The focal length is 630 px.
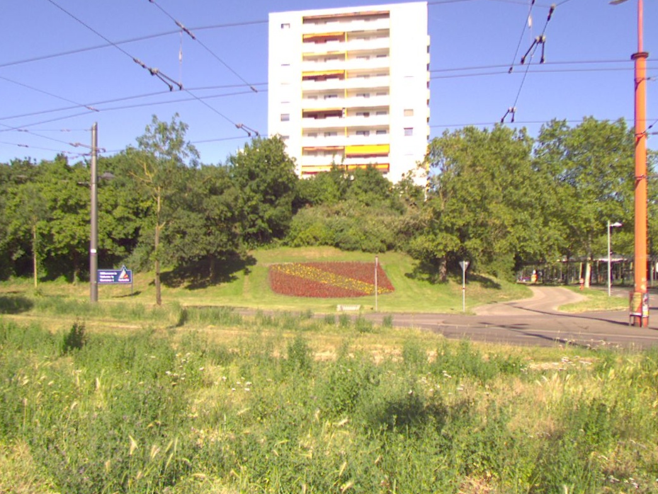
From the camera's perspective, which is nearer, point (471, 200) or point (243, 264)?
point (471, 200)

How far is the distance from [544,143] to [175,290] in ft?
162

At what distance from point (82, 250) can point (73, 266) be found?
4.21 meters

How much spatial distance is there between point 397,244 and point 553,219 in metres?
27.6

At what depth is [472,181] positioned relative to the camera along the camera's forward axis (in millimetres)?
45376

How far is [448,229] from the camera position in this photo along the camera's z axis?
152ft

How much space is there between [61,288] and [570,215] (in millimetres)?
52974

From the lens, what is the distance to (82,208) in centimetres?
5324

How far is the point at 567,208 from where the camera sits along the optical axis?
72.6 m

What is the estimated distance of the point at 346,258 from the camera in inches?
2072

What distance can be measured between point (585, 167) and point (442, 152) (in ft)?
110

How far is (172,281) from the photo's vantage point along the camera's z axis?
4955cm

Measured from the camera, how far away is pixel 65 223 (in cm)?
5138

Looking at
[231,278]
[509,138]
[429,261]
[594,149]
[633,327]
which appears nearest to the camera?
[633,327]

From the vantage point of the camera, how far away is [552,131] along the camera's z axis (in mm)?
74512

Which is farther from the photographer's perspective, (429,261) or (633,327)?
(429,261)

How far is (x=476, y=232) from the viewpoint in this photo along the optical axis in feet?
151

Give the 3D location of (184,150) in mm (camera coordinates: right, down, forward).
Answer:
(-5621, -3623, 24232)

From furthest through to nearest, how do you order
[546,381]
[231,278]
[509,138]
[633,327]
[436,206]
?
[509,138] > [231,278] > [436,206] > [633,327] > [546,381]

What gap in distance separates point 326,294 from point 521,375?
34.0 m

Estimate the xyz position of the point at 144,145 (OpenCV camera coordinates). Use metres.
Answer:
(-7.41, -3.97, 25.07)

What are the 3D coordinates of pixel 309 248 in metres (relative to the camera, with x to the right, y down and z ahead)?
(-1.74, 0.15, 54.41)

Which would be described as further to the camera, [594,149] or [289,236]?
[594,149]
